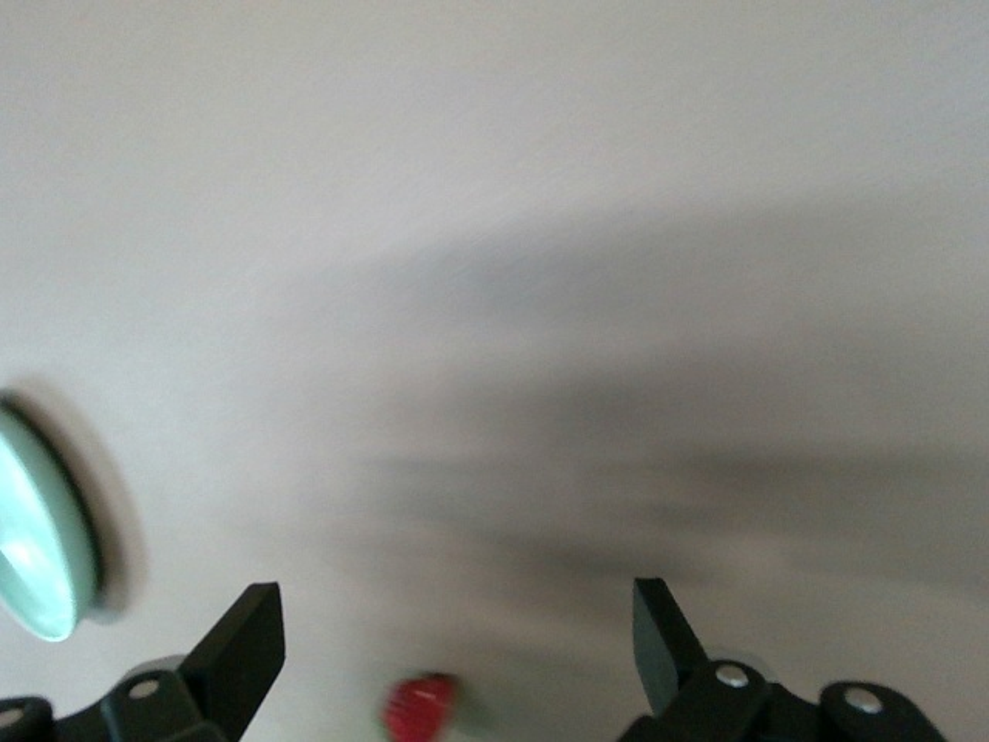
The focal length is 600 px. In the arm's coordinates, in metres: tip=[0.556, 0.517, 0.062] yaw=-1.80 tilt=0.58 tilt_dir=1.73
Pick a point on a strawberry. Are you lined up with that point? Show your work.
Strawberry: at (421, 707)
Spot straight below the gripper: (553, 495)
Gap right in the picture ~ -0.053 m
Gap up in the picture ~ -0.112 m
Picture right, in the arm's axes = (cos(yaw), sin(yaw)) = (cos(-1.80), sin(-1.80)) = (-0.227, -0.974)
Picture up, in the arm's axes = (-sin(yaw), cos(yaw)) = (0.974, -0.227)
Move = gap right * picture right + gap up * picture up = -0.053 * (-0.227, -0.974) + (-0.112) * (0.974, -0.227) = (-0.097, 0.077) m
Goal = tip + move = (0.556, 0.517) + (-0.097, 0.077) = (0.459, 0.594) m
Distance to move = sqrt((-0.097)**2 + 0.077**2) = 0.124 m
Lined up (within 0.02 m)? 0.124 >= 0.02, so no
